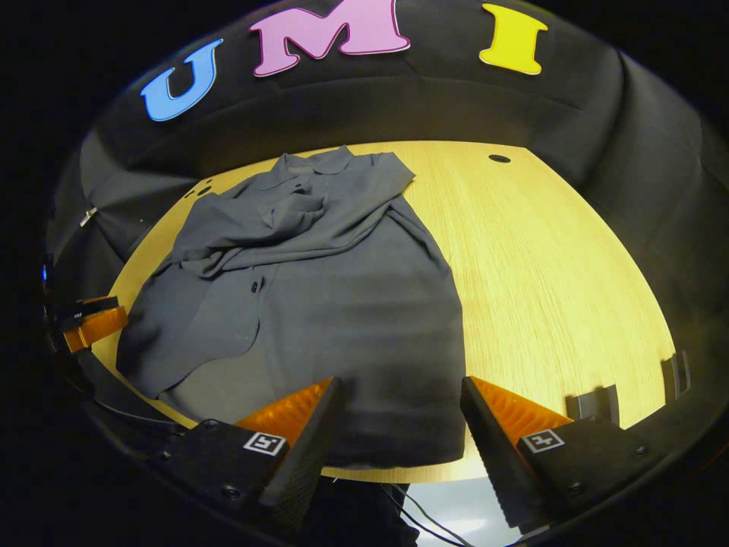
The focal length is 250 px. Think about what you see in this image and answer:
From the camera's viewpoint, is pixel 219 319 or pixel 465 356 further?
pixel 219 319

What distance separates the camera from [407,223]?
30.8 cm

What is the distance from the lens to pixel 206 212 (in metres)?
0.36

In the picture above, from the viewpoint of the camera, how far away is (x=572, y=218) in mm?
285

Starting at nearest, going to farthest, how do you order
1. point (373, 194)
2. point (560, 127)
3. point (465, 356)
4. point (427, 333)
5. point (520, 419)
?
point (520, 419) → point (465, 356) → point (427, 333) → point (373, 194) → point (560, 127)

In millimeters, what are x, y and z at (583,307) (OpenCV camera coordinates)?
(242, 42, 188)

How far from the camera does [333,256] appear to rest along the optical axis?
30.4 cm

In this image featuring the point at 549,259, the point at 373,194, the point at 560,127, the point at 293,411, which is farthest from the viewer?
the point at 560,127

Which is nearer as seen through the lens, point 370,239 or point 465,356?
point 465,356

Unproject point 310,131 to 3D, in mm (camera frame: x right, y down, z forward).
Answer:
(-163, -440, 552)

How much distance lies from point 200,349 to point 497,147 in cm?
79.9

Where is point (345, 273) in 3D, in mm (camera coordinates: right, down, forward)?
(-22, 0, 281)

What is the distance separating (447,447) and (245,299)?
0.28 metres

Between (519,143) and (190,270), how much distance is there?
2.727ft

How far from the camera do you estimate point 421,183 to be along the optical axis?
0.40 meters

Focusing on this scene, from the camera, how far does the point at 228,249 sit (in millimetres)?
319

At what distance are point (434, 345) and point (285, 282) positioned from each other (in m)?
0.19

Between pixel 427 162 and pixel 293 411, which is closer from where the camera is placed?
pixel 293 411

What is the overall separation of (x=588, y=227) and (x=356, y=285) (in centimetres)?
38.3

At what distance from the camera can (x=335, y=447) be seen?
0.15m

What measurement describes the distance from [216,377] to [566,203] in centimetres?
61.1

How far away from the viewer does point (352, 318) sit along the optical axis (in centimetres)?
23.9

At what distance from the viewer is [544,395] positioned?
5.69 inches
